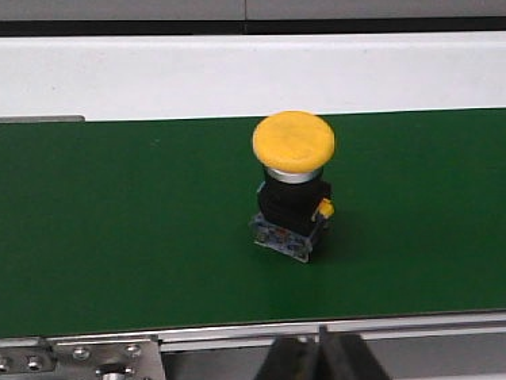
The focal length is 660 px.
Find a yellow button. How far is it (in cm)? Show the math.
Location: (292, 141)
Edge pixels: (252, 141), (334, 141)
Apparent span = 334 - 252 = 82 px
Physical span: about 3.7 cm
Depth = focal length * physical span / apparent span = 660 * 3.7 / 82 = 29.8 cm
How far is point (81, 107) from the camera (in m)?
0.517
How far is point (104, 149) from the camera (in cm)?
39.7
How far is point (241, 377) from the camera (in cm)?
38.5
